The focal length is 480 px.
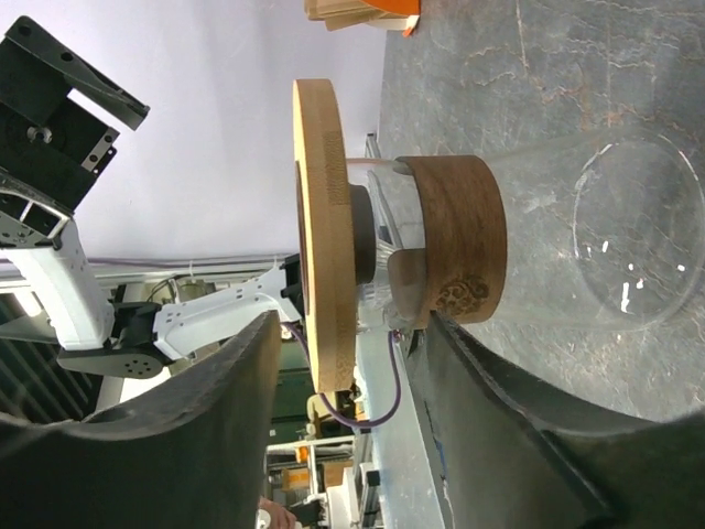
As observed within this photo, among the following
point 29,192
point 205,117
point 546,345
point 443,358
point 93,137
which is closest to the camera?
point 443,358

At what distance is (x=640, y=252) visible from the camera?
0.204 meters

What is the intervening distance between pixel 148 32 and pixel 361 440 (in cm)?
84.7

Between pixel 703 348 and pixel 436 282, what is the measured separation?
10.6cm

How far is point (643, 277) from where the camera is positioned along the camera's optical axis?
0.203m

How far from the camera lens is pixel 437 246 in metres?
0.164

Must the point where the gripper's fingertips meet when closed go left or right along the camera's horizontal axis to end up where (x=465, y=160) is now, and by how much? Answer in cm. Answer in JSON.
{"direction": "right", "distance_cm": 4.3}

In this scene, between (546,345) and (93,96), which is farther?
(93,96)

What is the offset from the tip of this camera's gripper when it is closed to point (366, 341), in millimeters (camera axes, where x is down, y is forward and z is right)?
(143, 849, 29)

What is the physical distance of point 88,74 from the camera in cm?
34.6

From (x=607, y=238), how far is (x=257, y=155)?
2.321 feet

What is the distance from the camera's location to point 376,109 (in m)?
0.808

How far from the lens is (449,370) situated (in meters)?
0.105

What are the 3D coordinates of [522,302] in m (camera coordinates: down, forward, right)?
(0.025, 0.315, 0.114)

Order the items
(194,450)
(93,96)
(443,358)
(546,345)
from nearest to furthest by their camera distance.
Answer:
(194,450) → (443,358) → (546,345) → (93,96)

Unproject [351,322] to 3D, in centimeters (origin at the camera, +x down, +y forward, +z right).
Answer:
(1.6, 13.4, 0.0)

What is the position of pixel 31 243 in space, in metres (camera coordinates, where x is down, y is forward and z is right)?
(-0.022, 0.484, -0.326)

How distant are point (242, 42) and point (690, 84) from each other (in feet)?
2.149

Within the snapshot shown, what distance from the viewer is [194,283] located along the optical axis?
98.8 cm

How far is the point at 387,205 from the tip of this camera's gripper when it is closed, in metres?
0.045

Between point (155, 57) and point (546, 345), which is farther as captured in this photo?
point (155, 57)

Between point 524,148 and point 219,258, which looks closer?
point 524,148

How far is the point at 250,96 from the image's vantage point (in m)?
0.762

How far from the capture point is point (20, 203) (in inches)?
13.75

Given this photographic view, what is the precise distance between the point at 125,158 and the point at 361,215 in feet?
2.567

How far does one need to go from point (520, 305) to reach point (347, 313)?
218 mm

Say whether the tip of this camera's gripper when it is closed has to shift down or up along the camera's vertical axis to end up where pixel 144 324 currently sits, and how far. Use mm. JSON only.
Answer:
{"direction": "down", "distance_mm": 63}
